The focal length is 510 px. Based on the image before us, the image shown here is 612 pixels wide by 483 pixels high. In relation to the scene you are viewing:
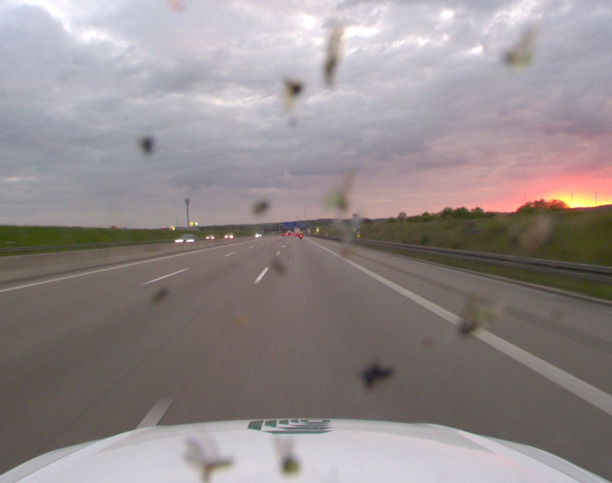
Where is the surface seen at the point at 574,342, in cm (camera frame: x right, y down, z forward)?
(344, 128, 675)

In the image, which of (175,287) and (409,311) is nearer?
(409,311)

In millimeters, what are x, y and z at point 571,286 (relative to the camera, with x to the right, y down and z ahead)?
(6121, 1010, 12106)

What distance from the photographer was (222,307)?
1003cm

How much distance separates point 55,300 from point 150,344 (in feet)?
19.6

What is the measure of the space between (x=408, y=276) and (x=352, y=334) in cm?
896

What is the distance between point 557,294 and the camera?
1147 cm

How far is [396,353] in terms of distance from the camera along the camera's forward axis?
20.4ft

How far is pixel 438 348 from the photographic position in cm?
639

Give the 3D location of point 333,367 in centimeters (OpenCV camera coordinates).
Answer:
(27, 134, 552)

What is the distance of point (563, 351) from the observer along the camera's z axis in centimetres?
623

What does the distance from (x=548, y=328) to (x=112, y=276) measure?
14619 millimetres

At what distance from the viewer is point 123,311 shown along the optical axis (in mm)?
9772

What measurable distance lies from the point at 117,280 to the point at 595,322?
533 inches

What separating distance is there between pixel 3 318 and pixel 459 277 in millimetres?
12053

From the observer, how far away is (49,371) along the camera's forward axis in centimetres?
553

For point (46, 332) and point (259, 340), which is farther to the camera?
point (46, 332)

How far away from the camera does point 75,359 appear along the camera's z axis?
5989 mm

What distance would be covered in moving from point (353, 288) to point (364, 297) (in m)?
1.52

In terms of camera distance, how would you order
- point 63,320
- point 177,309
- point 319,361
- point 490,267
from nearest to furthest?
point 319,361 → point 63,320 → point 177,309 → point 490,267

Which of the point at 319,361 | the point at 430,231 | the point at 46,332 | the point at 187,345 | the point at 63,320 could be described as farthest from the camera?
the point at 430,231

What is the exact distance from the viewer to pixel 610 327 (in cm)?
763

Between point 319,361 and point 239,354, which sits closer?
point 319,361
